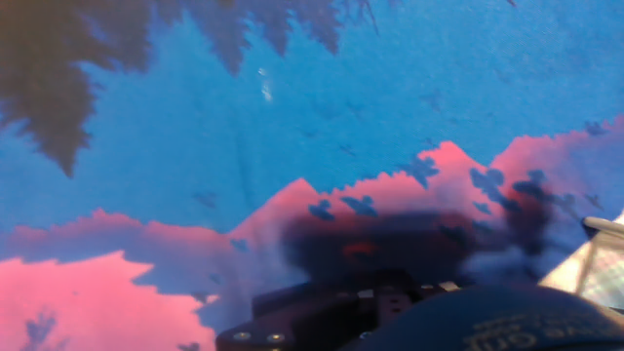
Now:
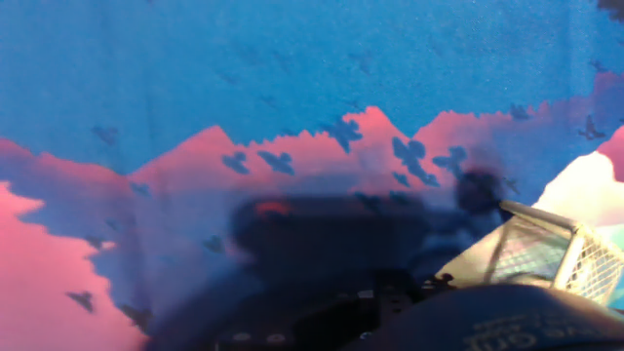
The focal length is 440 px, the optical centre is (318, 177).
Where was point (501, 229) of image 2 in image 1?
[588, 246]
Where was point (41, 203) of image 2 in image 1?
[151, 266]
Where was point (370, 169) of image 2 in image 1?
[451, 202]
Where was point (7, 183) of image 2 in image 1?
[121, 252]
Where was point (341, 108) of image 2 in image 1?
[417, 147]
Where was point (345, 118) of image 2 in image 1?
[421, 156]
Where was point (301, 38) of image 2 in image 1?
[372, 86]
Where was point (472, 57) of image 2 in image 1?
[541, 81]
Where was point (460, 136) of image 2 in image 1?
[537, 160]
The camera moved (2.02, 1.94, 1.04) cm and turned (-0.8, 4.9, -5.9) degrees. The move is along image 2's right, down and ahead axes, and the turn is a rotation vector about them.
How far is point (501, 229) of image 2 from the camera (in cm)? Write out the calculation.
In image 1: (588, 246)
Lens distortion: small
With the camera's turn undone = (588, 246) rotated by (0.8, -4.9, 5.9) degrees = (531, 261)
Parallax in y = 261 − 229 = 32 px
Pixels from centre = 261 − 177 = 84 px
Depth = (focal length × move down − pixels from centre × move ahead) / parallax = (440 × 1.94 − 84 × 1.04) / 32 = (853.6 − 87.36) / 32 = 766.24 / 32 = 23.9 cm
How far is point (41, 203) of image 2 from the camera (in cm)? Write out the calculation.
In image 1: (151, 266)
Lens distortion: small
With the camera's turn undone = (151, 266) rotated by (0.8, -4.9, 5.9) degrees = (99, 243)
Parallax in x = 99 − 41 = 58 px
Pixels from centre = 99 − 318 = -219 px
Depth = (focal length × move right − pixels from centre × move ahead) / parallax = (440 × 2.02 − (-219) × 1.04) / 58 = (888.8 − (-227.76)) / 58 = 1116.56 / 58 = 19.3 cm
